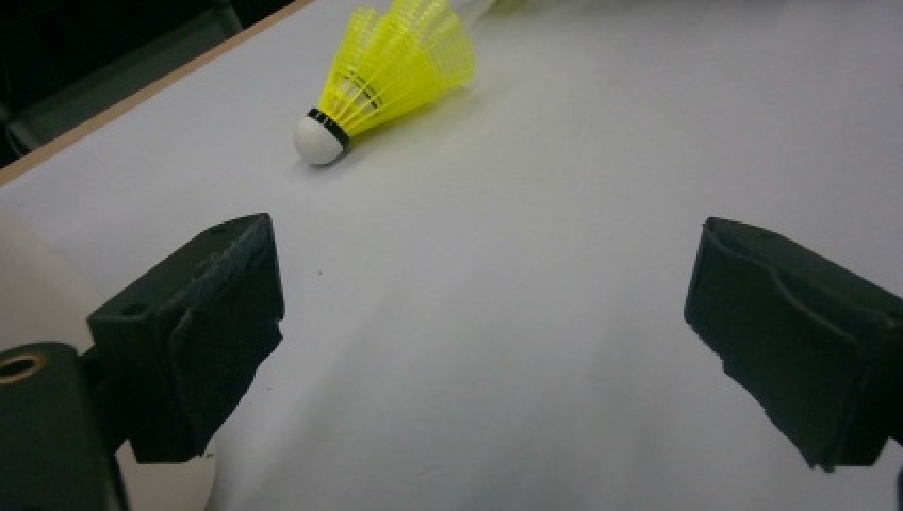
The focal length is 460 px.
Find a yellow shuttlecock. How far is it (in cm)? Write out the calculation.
Position in the image: (403, 60)
Opposite edges: (347, 28), (398, 116)
Span in the image = sqrt((398 - 347)^2 + (116 - 28)^2) = 102 px
True span: about 5.3 cm
Distance from the camera = focal length * true span / span in the image = 460 * 5.3 / 102 = 23.9 cm
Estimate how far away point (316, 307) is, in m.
0.185
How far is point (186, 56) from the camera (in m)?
1.567
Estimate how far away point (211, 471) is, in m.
0.142
